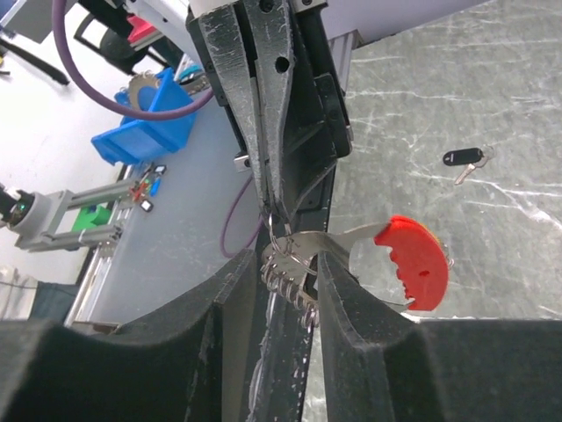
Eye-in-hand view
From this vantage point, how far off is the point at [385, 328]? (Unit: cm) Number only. 7.3
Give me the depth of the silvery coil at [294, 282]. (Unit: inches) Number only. 7.0
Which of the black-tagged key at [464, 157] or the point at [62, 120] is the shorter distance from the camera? black-tagged key at [464, 157]
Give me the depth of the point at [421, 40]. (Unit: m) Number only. 0.626
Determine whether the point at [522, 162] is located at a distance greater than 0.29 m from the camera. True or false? true
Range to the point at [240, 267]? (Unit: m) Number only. 0.120
